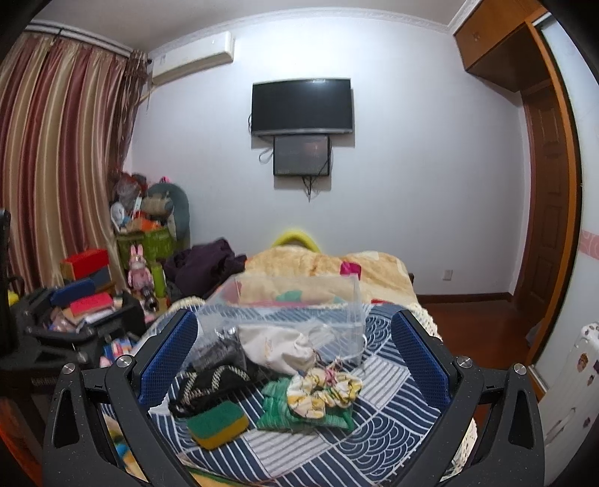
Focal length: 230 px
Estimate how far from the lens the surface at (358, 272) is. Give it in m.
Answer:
Looks like 0.88 m.
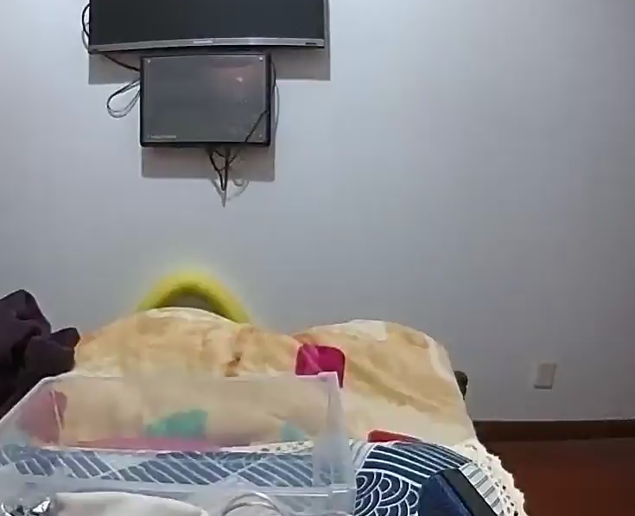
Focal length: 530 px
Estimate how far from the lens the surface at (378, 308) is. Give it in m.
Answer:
Looks like 1.76 m.
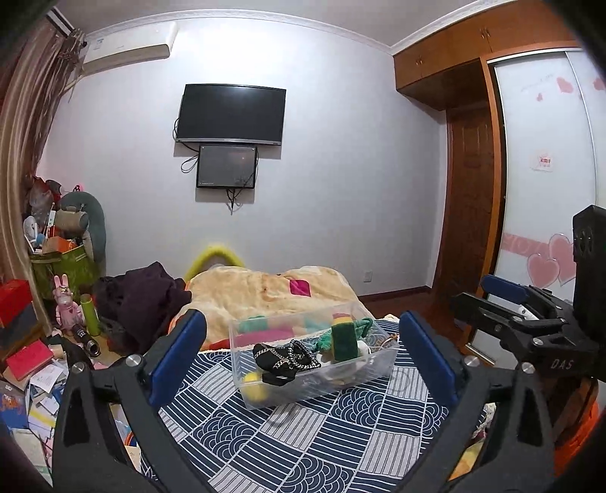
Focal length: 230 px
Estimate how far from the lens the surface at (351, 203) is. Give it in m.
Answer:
Looks like 1.85 m.
